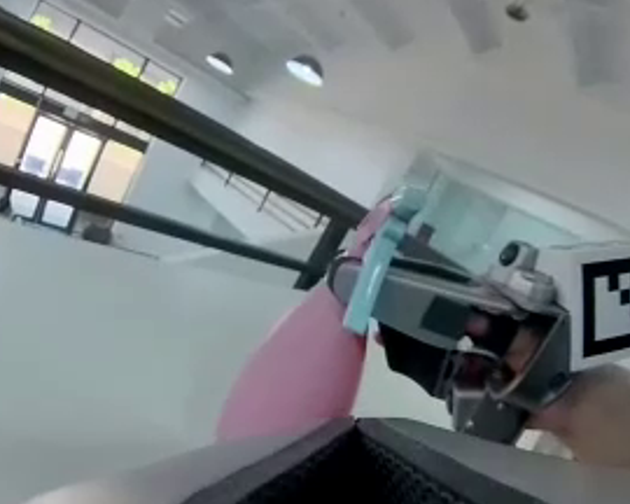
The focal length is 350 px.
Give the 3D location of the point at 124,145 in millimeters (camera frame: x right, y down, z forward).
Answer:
(-3998, -2201, 6817)

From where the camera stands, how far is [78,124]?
248.03 inches

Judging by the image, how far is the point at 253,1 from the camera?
5300 mm

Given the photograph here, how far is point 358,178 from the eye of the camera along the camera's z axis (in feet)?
17.678

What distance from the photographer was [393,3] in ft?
13.804

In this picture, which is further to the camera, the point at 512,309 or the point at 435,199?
the point at 435,199

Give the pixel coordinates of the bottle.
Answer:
(290,367)

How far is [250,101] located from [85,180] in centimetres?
385.1

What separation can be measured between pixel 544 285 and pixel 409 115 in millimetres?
5244

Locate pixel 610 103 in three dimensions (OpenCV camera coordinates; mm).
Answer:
(3387, -1738, 3107)

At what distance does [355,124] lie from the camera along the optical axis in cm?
555.9

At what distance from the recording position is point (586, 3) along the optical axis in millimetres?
2307

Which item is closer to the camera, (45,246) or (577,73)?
(45,246)

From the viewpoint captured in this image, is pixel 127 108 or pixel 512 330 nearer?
pixel 512 330

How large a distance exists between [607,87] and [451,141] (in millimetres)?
2080

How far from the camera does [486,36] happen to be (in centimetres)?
382.5

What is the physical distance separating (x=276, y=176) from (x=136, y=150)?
7401 millimetres

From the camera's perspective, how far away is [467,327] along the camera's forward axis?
18.1cm
